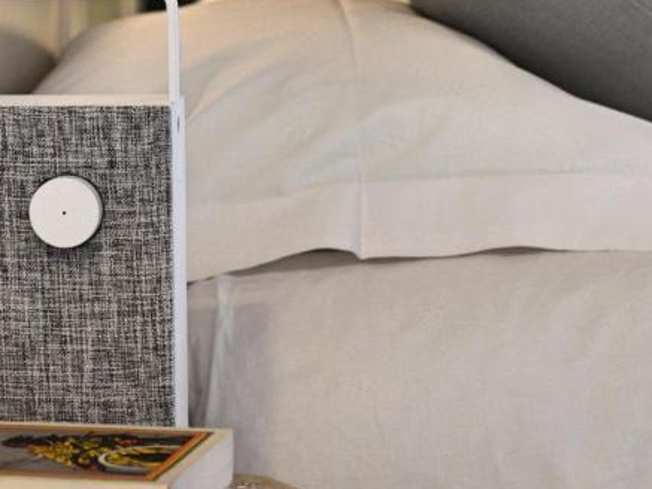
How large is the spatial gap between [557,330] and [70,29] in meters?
0.91

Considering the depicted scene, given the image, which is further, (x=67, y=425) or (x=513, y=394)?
(x=513, y=394)

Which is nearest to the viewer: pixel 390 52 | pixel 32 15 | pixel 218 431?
pixel 218 431

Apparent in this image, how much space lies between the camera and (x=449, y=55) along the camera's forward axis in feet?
3.98

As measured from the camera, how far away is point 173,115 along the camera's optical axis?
35.3 inches

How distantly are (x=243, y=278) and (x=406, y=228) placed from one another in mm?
115

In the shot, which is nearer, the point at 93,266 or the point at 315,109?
the point at 93,266

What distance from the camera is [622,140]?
3.76 feet

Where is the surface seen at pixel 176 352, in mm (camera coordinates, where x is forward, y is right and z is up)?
(923, -84, -61)

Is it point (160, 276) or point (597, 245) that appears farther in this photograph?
point (597, 245)

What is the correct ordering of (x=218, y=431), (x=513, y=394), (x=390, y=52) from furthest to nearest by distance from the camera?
(x=390, y=52) → (x=513, y=394) → (x=218, y=431)

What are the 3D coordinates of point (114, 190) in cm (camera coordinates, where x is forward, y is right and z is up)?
(90, -12, 3)

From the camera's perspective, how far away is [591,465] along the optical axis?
101 cm

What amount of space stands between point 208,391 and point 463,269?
189 millimetres

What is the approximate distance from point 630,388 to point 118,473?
0.39 metres

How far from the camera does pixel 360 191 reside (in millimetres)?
1121

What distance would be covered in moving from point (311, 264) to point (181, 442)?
0.32 metres

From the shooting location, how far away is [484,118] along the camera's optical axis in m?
1.14

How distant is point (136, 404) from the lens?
0.92m

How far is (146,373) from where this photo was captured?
919 millimetres

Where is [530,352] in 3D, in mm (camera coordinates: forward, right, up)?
(1032, 129, -68)

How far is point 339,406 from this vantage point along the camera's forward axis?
1028mm

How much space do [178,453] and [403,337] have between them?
29 centimetres
